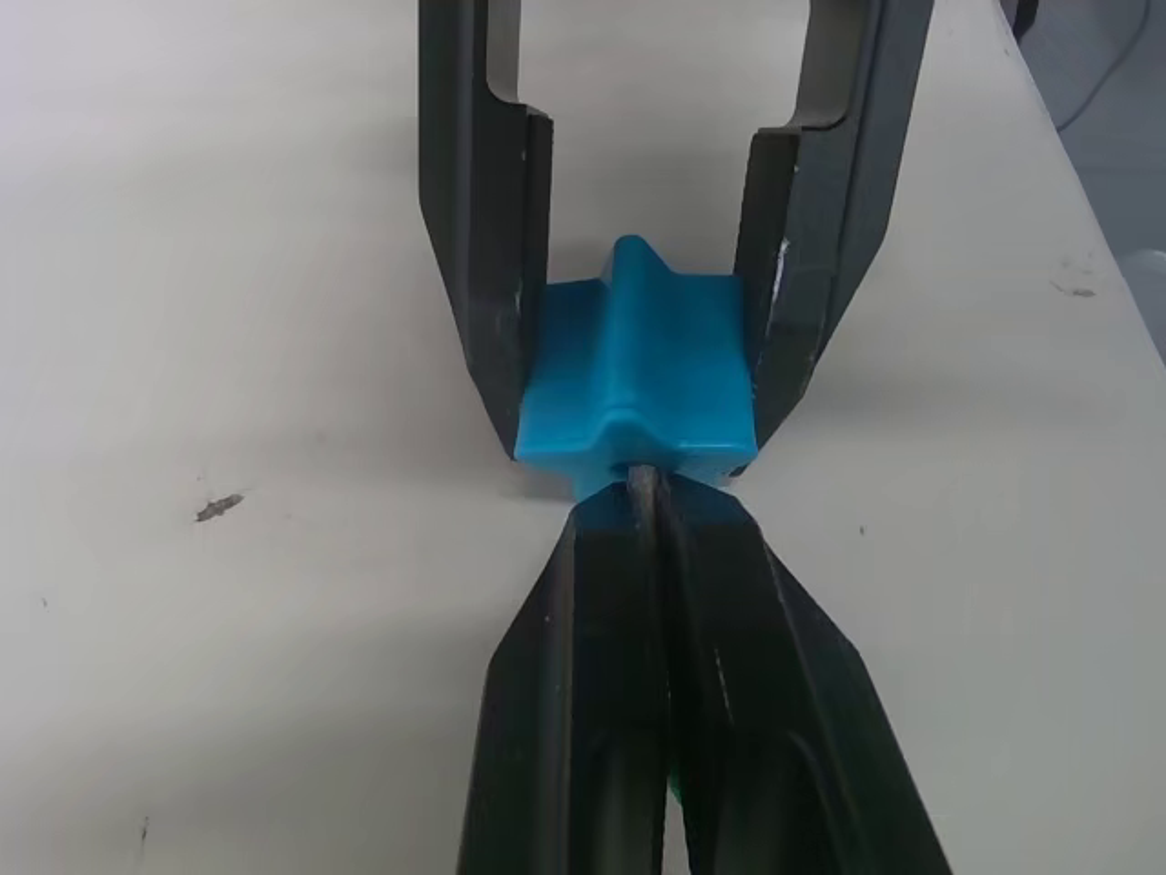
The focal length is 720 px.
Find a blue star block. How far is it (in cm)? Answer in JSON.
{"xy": [642, 372], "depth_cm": 8.9}
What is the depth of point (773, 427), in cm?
9.9
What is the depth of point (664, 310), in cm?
9.6
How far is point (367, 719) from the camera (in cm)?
9.9
